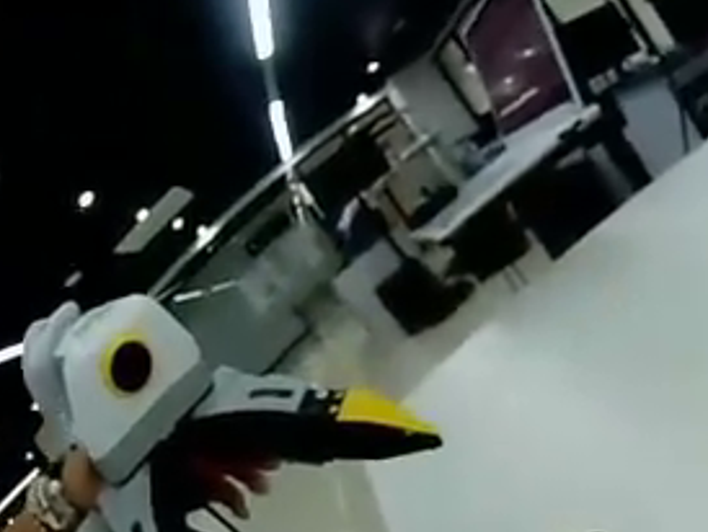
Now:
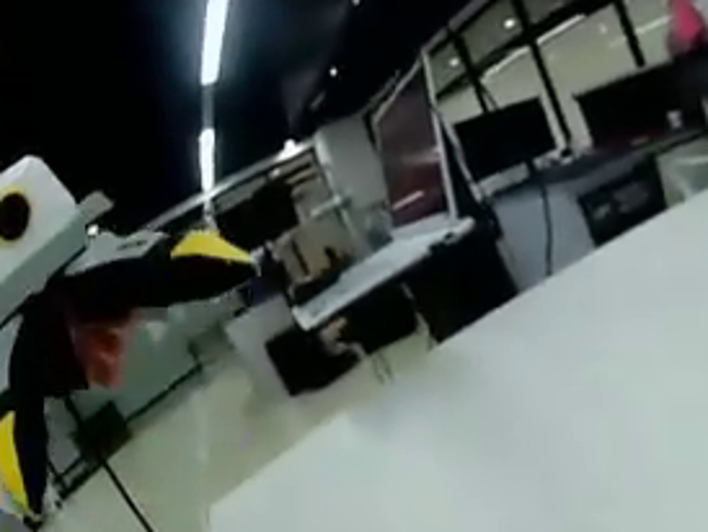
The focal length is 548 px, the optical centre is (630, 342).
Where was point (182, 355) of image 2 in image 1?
[290, 320]
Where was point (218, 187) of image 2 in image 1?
[297, 154]
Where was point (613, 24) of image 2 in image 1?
out of view
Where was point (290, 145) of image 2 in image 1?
[363, 100]
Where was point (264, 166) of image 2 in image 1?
[340, 124]
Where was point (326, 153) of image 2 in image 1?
[402, 99]
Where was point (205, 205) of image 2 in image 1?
[287, 174]
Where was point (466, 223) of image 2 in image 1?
[592, 109]
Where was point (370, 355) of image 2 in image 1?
[489, 277]
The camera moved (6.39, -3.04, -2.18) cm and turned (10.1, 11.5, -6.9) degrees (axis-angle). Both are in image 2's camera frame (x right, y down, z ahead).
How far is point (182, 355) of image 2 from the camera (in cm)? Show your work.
In image 1: (290, 320)
Lens distortion: too large to triangulate
Estimated depth ≈ 376.6 cm
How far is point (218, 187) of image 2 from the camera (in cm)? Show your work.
In image 1: (297, 154)
Lens distortion: too large to triangulate
Estimated depth ≈ 405.4 cm
